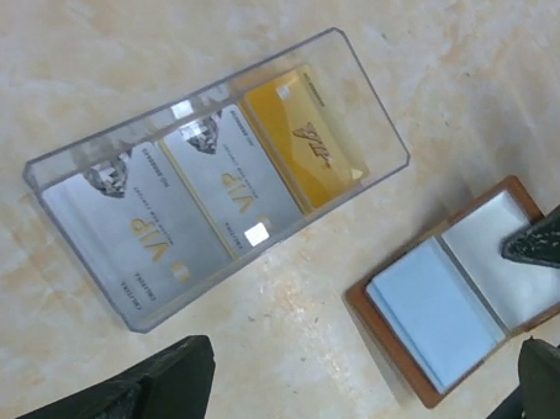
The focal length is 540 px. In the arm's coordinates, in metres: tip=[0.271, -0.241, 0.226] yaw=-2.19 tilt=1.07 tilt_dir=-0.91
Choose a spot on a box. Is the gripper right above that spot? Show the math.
Box: at (173, 195)
Where the gripper would land: (206, 353)
Error right in the image ≈ -0.027 m
Error up in the image ≈ 0.093 m
Image right, in the arm's axes = (cos(yaw), sin(yaw)) = (cos(-2.19), sin(-2.19)) = (-0.580, -0.814)
Image up, in the arm's axes = (-sin(yaw), cos(yaw)) = (0.814, -0.580)
Move = error right × image right + error up × image up = -0.027 × (-0.580, -0.814) + 0.093 × (0.814, -0.580) = (0.091, -0.032) m
New position = tip + move = (0.271, -0.241) + (0.091, -0.032) = (0.362, -0.273) m
Length of the move = √(0.091² + (-0.032)²) = 0.096 m
Lined up (within 0.02 m)? 0.096 ≥ 0.02, so no
